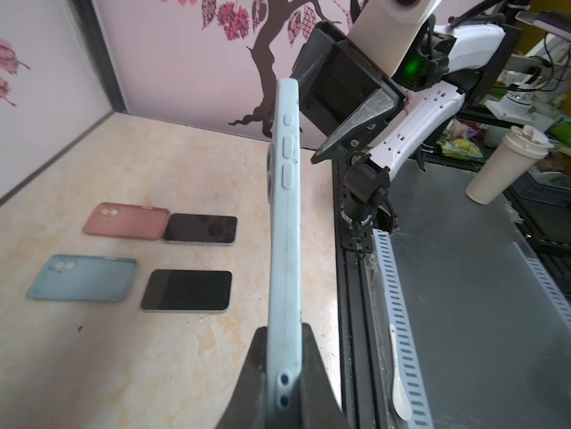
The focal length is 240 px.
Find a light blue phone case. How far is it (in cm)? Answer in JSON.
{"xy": [71, 277], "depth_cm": 41.6}
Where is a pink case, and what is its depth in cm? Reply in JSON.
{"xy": [124, 221], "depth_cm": 50.3}
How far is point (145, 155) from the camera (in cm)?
65.0
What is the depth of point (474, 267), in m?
0.538
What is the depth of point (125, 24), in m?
0.666
